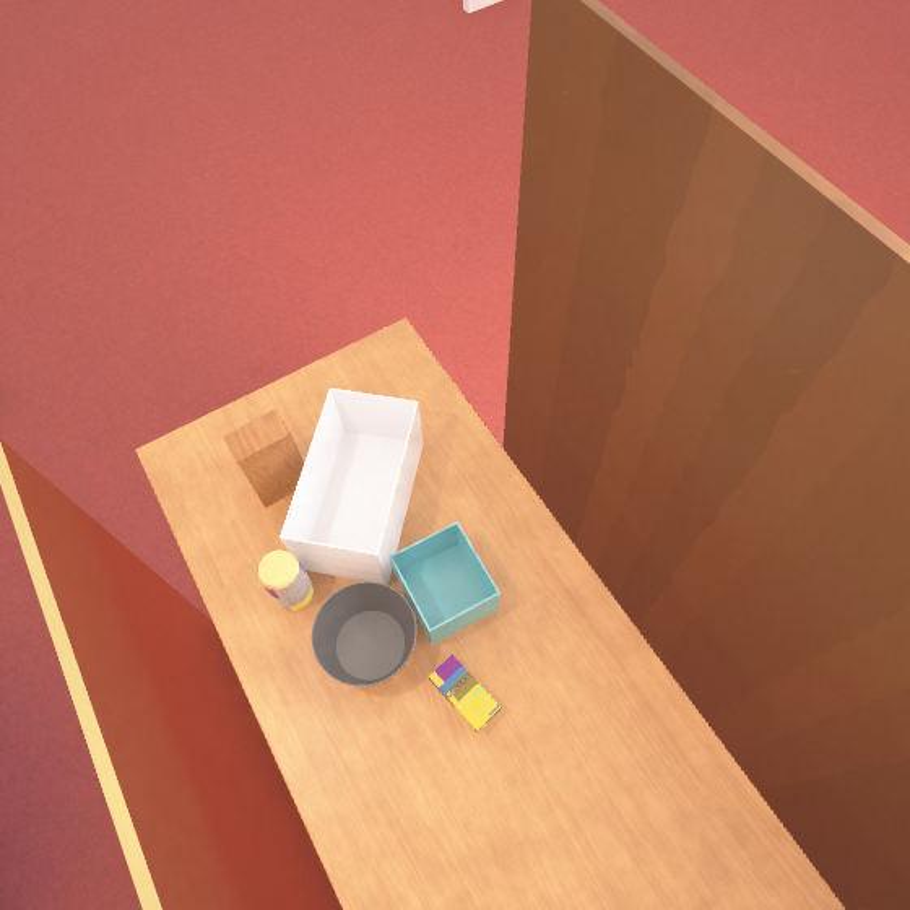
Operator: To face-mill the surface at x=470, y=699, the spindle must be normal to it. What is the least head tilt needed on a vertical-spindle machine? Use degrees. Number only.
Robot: 0
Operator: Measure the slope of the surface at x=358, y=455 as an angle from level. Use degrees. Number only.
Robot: 0
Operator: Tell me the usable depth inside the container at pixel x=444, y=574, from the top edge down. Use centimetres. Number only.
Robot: 7.9
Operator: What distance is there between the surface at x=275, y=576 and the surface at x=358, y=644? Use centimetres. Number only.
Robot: 18.2
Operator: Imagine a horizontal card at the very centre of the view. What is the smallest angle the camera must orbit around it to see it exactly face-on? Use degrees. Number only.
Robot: 29
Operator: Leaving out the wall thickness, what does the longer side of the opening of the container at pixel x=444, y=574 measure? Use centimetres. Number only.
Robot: 13.3
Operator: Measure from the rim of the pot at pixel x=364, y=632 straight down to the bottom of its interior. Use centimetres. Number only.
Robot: 7.5
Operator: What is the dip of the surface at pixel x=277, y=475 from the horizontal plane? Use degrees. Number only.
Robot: 90
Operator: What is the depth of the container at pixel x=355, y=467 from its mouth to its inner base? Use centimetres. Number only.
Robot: 14.0
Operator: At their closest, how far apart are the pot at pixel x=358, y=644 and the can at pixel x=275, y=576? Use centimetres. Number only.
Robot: 4.7
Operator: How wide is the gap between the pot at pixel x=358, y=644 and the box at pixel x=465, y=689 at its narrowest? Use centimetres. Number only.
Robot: 4.2
